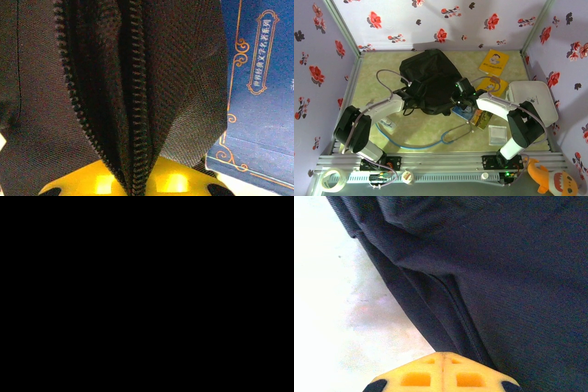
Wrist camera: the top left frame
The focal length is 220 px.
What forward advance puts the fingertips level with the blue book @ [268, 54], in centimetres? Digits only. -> 2.4
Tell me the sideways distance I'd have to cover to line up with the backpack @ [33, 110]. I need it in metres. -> left by 0.096
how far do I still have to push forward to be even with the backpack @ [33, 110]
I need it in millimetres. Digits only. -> 110
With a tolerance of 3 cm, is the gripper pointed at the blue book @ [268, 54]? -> no
